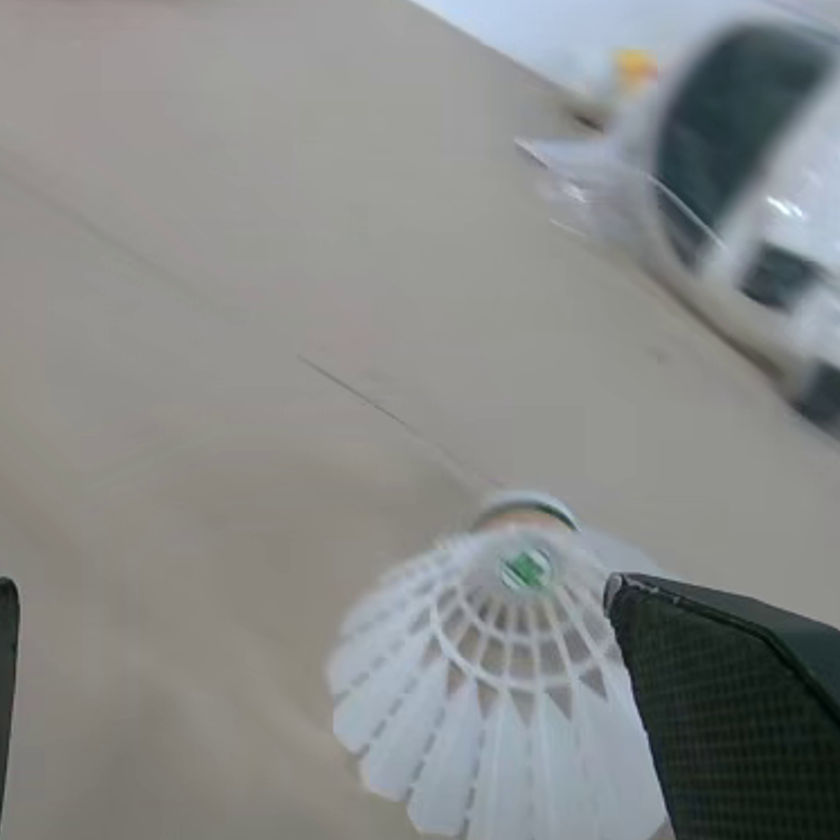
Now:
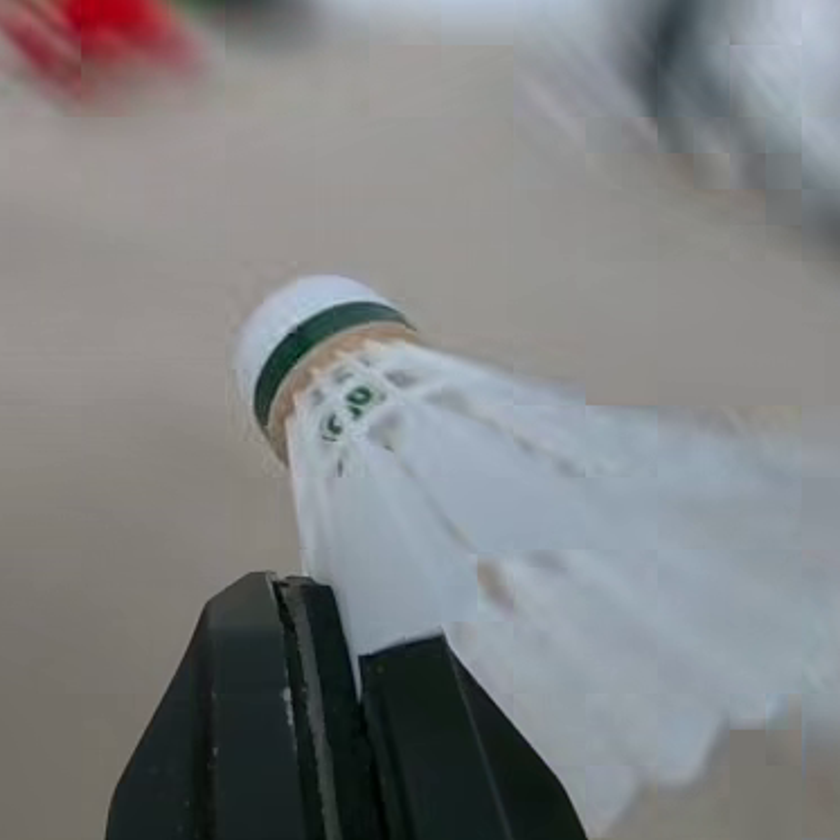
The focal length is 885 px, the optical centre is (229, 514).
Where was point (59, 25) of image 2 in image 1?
out of view
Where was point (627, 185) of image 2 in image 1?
[630, 328]
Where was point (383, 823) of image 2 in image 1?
on the gripper
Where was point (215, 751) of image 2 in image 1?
on the gripper
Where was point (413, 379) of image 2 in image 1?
moved
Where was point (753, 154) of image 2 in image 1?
[761, 338]
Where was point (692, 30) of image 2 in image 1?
[741, 192]
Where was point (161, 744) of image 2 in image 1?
on the gripper
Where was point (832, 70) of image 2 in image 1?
out of view
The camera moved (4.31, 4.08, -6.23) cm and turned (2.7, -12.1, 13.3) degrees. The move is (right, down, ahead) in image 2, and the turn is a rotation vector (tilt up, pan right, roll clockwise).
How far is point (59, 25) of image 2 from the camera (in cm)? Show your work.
Same point in image 1: out of view, so can't triangulate
Depth by eye: about 46.1 cm
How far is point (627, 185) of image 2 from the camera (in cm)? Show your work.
Same point in image 1: (630, 328)
Lens distortion: small
Without the rotation = (630, 328) rotated by (-2.7, 12.1, -13.3) degrees = (816, 231)
Disparity in x = 816 - 627 = 189 px
Pixels from centre = 816 - 229 = 587 px
Depth = (focal length * move right - pixels from centre * move ahead) / disparity = (885 * 4.31 - 587 * (-6.23)) / 189 = (3814.35 - (-3657.01)) / 189 = 7471.36 / 189 = 39.5 cm
